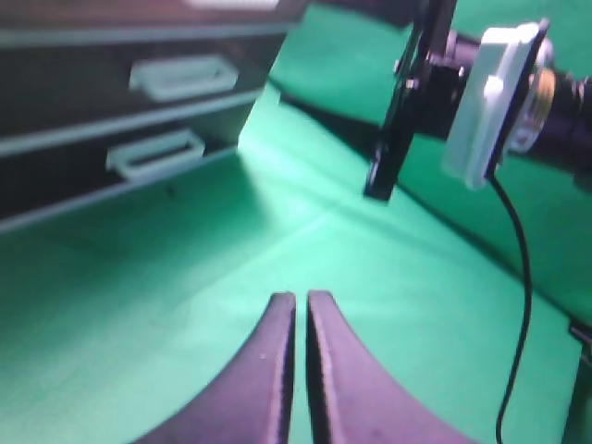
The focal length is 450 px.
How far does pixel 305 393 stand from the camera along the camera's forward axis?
0.11 m

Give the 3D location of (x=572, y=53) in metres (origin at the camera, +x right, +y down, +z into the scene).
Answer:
(0.324, -0.180, 0.538)

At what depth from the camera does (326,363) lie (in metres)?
0.08

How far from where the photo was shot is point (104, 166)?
1.455 ft

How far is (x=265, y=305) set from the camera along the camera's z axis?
1.553 ft

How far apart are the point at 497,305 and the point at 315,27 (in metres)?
0.49

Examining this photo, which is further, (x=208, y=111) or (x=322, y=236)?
(x=322, y=236)

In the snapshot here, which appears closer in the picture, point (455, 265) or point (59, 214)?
point (59, 214)

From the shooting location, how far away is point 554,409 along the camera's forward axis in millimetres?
552

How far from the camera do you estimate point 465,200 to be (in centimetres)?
70.2

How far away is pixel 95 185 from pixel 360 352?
42.5 cm

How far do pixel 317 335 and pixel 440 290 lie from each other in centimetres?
56.2

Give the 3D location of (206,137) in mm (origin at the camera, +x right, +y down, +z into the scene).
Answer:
(-106, -83, 540)

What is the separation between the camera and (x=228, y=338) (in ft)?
1.41

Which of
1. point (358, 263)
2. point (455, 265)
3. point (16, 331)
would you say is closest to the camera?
point (16, 331)

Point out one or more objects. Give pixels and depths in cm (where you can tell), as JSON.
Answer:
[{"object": "black stand", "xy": [60, 92], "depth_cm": 34.5}, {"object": "dangling black cable", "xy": [527, 305]}]

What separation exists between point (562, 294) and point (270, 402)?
0.75 metres

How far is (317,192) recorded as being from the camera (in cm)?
64.4
